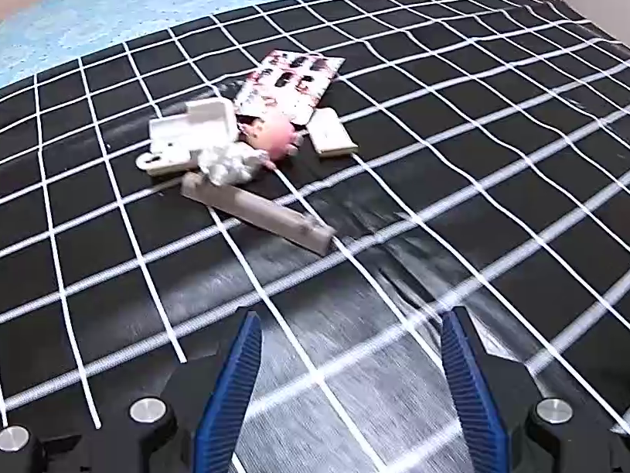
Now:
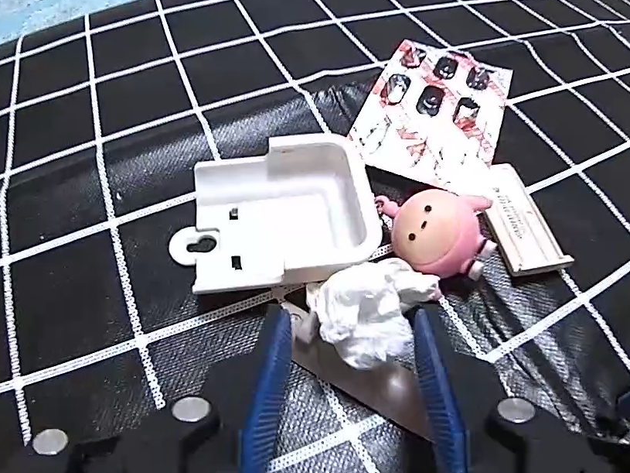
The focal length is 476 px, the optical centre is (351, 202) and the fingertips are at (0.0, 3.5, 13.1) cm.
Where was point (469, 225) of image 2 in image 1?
[286, 128]
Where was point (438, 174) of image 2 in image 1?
[281, 114]
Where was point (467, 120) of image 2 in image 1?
[304, 87]
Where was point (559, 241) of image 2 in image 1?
[356, 141]
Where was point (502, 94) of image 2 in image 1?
[332, 71]
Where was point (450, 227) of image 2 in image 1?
[274, 129]
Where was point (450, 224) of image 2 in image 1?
[274, 128]
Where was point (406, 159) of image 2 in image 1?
[263, 109]
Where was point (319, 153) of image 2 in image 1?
[211, 107]
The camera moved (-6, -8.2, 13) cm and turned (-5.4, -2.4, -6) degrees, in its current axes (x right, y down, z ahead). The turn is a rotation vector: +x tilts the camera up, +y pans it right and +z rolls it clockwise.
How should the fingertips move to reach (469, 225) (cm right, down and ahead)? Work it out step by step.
In image 1: (286, 128)
Lens distortion: small
With the camera's turn undone = (286, 128) rotated by (5.4, 2.4, 6) degrees = (316, 76)
Shift in x = 316 - 469 = -153 px
Pixels from centre = 316 - 351 = -35 px
Depth = (focal length × move right - pixels from centre × move ahead) / shift = (476 × (-6) - (-35) × 13) / (-153) = (-2856 - (-455)) / (-153) = -2401 / (-153) = 15.7 cm
Right of the camera = (x - centre x) × depth / focal length = (469 - 351) × 15.7 / 476 = 3.9 cm
Down from the camera = (y - centre y) × depth / focal length = (225 - 202) × 15.7 / 476 = 0.8 cm
From the fingertips = (right, down, depth) - fingertips = (3.9, 0.8, 15.7) - (0.0, 3.5, 13.1) = (3.9, -2.7, 2.6) cm
Would the fingertips close on that exact spot? no
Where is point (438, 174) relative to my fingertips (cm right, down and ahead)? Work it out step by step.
In image 1: (281, 114)
Lens distortion: small
With the camera's turn undone = (281, 114) rotated by (5.4, 2.4, 6) degrees = (312, 61)
Shift in x = 312 - 438 = -126 px
Pixels from centre = 312 - 351 = -39 px
Depth = (focal length × move right - pixels from centre × move ahead) / shift = (476 × (-6) - (-39) × 13) / (-126) = (-2856 - (-507)) / (-126) = -2349 / (-126) = 18.6 cm
Right of the camera = (x - centre x) × depth / focal length = (438 - 351) × 18.6 / 476 = 3.4 cm
Down from the camera = (y - centre y) × depth / focal length = (174 - 202) × 18.6 / 476 = -1.1 cm
From the fingertips = (right, down, depth) - fingertips = (3.4, -1.1, 18.6) - (0.0, 3.5, 13.1) = (3.4, -4.6, 5.5) cm
Would the fingertips close on that exact spot? no
